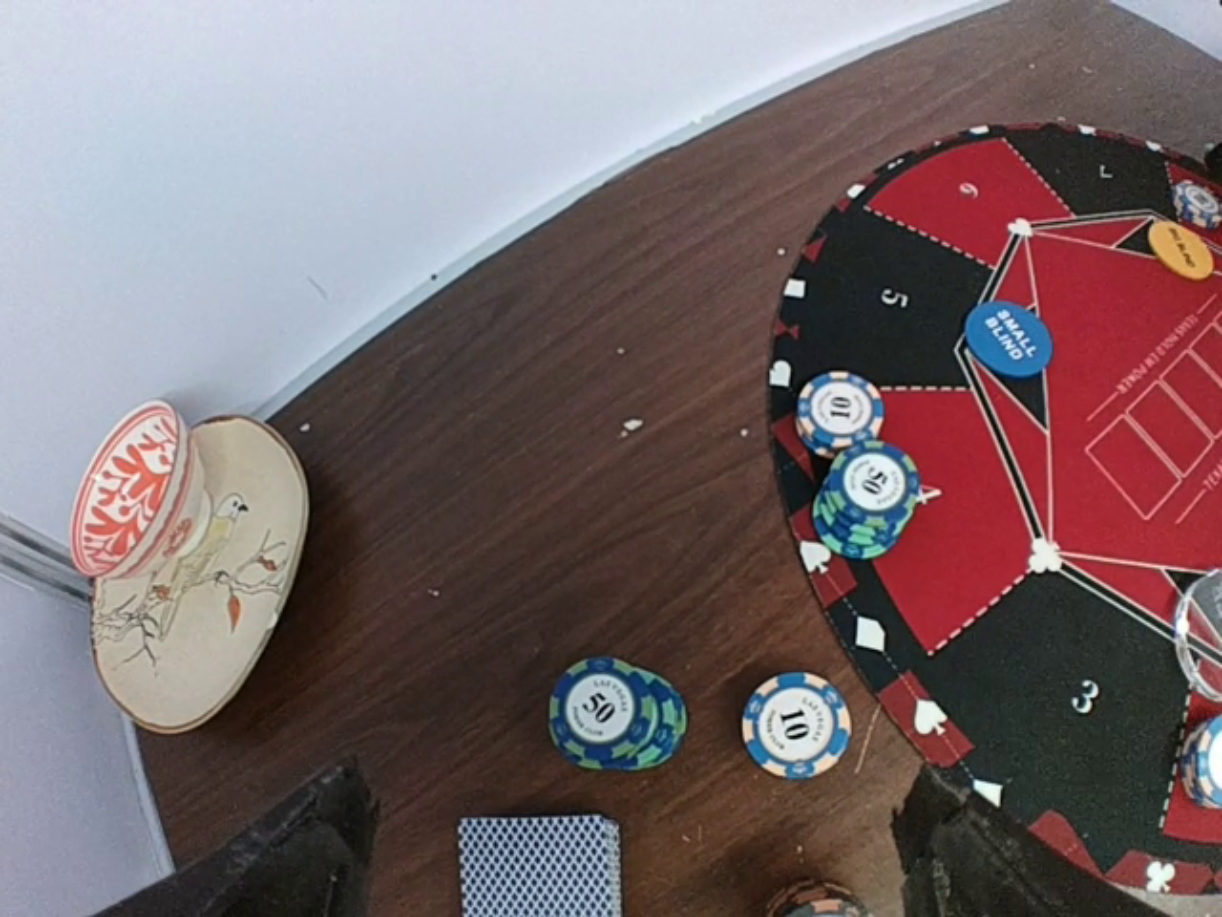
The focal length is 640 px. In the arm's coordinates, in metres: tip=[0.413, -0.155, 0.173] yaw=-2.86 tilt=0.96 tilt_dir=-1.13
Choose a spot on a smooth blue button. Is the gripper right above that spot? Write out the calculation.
Smooth blue button: pixel (1007, 335)
Spot straight below the gripper: (726, 808)
Error right in the image ≈ 0.162 m
Error up in the image ≈ 0.206 m
Image right, in the arm's axes = (cos(yaw), sin(yaw)) = (cos(-2.86), sin(-2.86)) = (-0.961, -0.278)
Image up, in the arm's axes = (-sin(yaw), cos(yaw)) = (0.278, -0.961)
Move = error right · image right + error up · image up = 0.162 · (-0.961, -0.278) + 0.206 · (0.278, -0.961) = (-0.098, -0.243) m
Target = tip + move = (0.413, -0.155) + (-0.098, -0.243) = (0.315, -0.398) m
Distance to move = √((-0.098)² + (-0.243)²) = 0.262 m
Lined up (within 0.02 m)? 0.262 ≥ 0.02, so no
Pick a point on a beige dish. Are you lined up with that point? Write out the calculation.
Beige dish: pixel (184, 629)
Spot straight below the gripper: (726, 808)
Error right in the image ≈ -0.310 m
Error up in the image ≈ 0.074 m
Image right, in the arm's axes = (cos(yaw), sin(yaw)) = (cos(-2.86), sin(-2.86)) = (-0.961, -0.278)
Image up, in the arm's axes = (-sin(yaw), cos(yaw)) = (0.278, -0.961)
Move = error right · image right + error up · image up = -0.310 · (-0.961, -0.278) + 0.074 · (0.278, -0.961) = (0.318, 0.015) m
Target = tip + move = (0.413, -0.155) + (0.318, 0.015) = (0.731, -0.140) m
Distance to move = √(0.318² + 0.015²) = 0.318 m
Lined up (within 0.02 m)? 0.318 ≥ 0.02, so no
